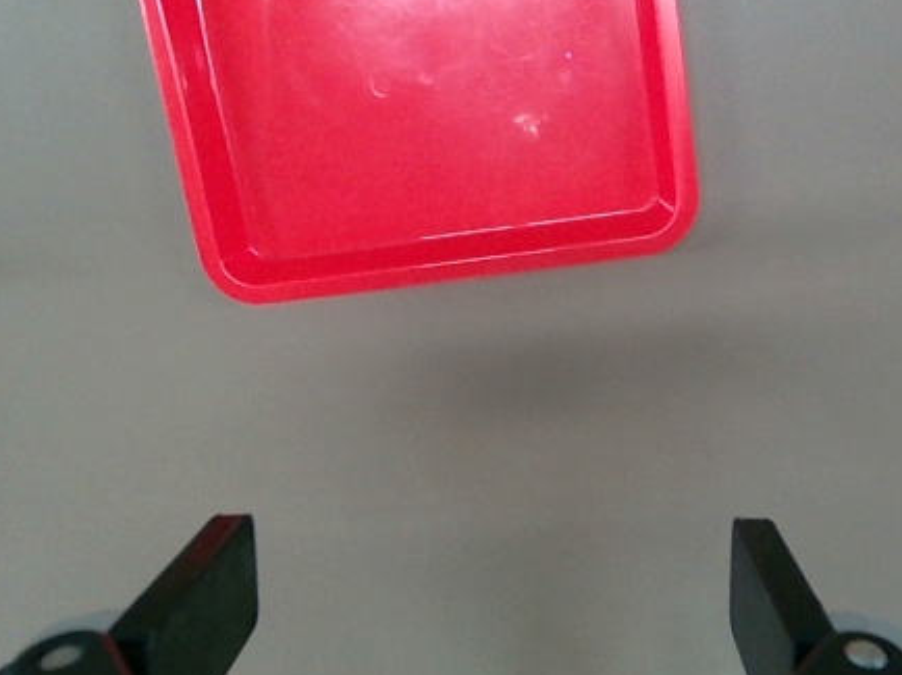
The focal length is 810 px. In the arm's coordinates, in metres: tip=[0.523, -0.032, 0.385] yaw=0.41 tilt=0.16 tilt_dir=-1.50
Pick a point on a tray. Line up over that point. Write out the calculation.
Tray: pixel (418, 55)
Going straight down, the gripper lands at: (561, 189)
Gap right in the image ≈ -0.092 m
Gap up in the image ≈ 0.090 m
Image right, in the arm's axes = (cos(yaw), sin(yaw)) = (cos(0.41), sin(0.41)) = (0.917, 0.399)
Image up, in the arm's axes = (-sin(yaw), cos(yaw)) = (-0.399, 0.917)
Move = gap right * image right + gap up * image up = -0.092 * (0.917, 0.399) + 0.090 * (-0.399, 0.917) = (-0.120, 0.046) m
Goal = tip + move = (0.523, -0.032) + (-0.120, 0.046) = (0.403, 0.014) m
Distance to move = sqrt((-0.120)^2 + 0.046^2) = 0.129 m
Lined up already (within 0.02 m)? 0.129 >= 0.02, so no
